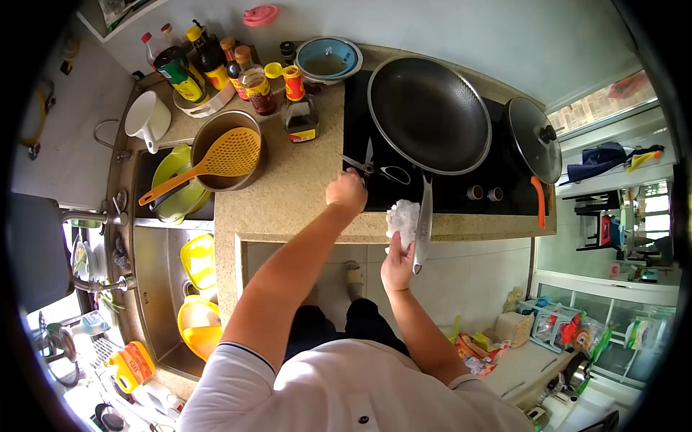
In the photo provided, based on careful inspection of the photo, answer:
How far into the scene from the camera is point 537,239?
1517mm

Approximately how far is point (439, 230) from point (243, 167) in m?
0.544

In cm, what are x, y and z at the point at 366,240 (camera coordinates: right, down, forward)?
(3.9, 7.0, 55.4)

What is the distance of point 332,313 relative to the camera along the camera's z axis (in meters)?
1.296

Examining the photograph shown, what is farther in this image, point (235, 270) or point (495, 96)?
point (495, 96)

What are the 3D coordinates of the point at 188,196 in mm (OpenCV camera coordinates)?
(-508, -52, 557)

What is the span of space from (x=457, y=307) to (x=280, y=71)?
5.616ft

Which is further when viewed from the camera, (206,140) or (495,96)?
(495,96)

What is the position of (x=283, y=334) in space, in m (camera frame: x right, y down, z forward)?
(-0.099, 0.180, 0.282)

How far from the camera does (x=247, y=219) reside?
523 mm

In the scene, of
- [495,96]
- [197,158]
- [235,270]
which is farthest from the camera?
[495,96]

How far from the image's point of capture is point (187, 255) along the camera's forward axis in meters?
0.662

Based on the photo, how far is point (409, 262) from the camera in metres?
0.426

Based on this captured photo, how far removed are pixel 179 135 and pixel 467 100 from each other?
86.3cm

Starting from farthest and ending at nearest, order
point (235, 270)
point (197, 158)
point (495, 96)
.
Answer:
point (495, 96) > point (235, 270) > point (197, 158)

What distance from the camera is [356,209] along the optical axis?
1.491ft

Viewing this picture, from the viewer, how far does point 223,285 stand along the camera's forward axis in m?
0.503

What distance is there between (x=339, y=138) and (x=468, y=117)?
0.369 m

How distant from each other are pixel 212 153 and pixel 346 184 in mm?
342

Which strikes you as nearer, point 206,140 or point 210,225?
point 206,140

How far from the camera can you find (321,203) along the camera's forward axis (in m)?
0.548

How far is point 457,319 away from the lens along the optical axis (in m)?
1.303

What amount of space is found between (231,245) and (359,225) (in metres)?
0.339
